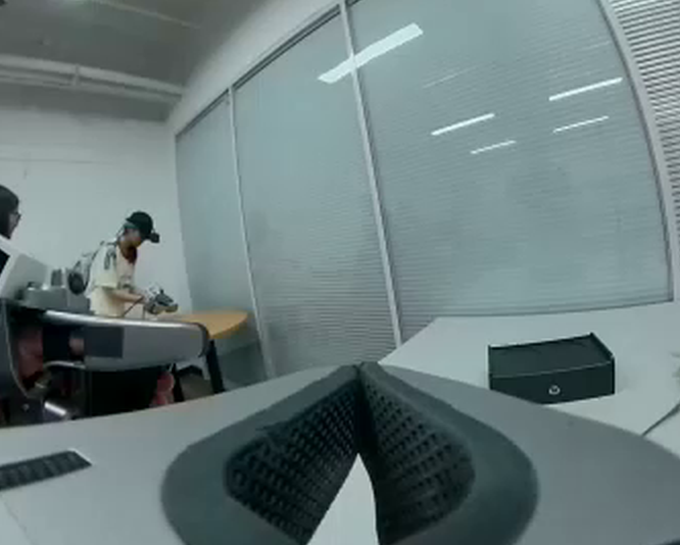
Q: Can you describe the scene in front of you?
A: You are in a room with white walls and tall glass panels backed by blinds, with a black box on a white surface to the right. On the left, a person in a dark cap and light top stands by a wooden-topped table holding something, and part of another person shows at the left edge. Your dark, textured gripper fingers are in the foreground.
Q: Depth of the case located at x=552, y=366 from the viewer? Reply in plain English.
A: Close to 0.54 meters.
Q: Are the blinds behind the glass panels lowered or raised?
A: Lowered
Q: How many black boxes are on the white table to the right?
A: One
